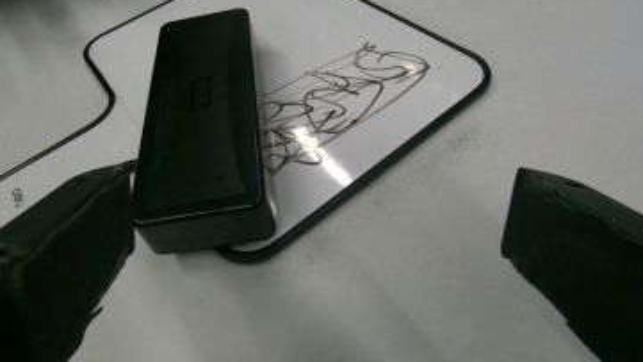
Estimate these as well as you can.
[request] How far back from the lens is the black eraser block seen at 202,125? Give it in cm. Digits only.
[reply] 15.7
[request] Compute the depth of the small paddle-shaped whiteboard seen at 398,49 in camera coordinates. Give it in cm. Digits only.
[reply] 21.2
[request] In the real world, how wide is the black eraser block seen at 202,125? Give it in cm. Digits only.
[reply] 4.9
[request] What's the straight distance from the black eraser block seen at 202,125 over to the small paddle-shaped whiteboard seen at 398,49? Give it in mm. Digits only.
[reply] 120
